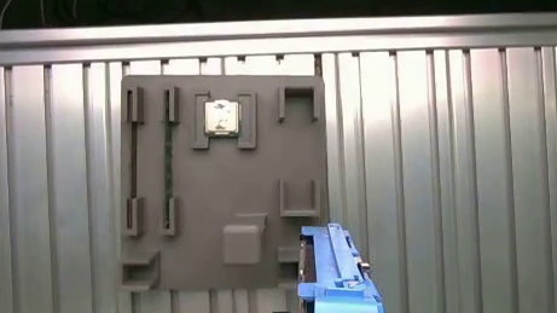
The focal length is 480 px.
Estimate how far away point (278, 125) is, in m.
0.489
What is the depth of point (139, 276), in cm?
45.7
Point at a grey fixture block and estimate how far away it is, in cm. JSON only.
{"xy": [225, 172], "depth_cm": 48.3}
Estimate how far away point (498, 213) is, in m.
0.510
